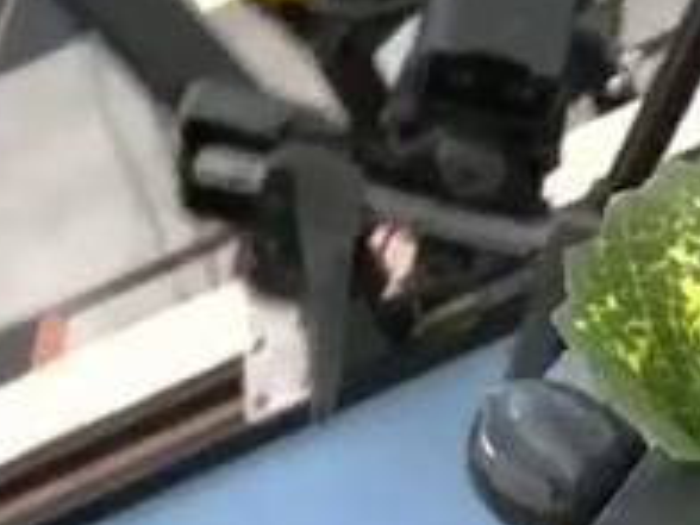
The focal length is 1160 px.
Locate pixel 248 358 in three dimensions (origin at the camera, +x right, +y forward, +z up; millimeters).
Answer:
(-59, 765, -61)

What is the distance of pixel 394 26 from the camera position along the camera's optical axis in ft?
1.495

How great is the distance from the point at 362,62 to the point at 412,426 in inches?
10.34

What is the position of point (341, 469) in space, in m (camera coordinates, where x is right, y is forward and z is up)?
(-0.002, 0.671, -0.117)

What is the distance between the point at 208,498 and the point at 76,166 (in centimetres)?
272.2

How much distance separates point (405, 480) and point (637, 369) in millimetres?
559

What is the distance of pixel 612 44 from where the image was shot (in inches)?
14.30

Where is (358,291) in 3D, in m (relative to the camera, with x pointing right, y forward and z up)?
(0.008, 0.699, -0.017)

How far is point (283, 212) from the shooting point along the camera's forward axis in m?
0.408

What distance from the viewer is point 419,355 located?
702mm

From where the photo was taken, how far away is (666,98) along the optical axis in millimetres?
638

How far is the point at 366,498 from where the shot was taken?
0.643m

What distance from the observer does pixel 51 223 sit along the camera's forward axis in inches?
123.82

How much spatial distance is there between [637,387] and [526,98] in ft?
0.950

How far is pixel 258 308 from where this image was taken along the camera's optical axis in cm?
79.0

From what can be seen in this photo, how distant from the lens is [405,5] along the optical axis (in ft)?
1.453
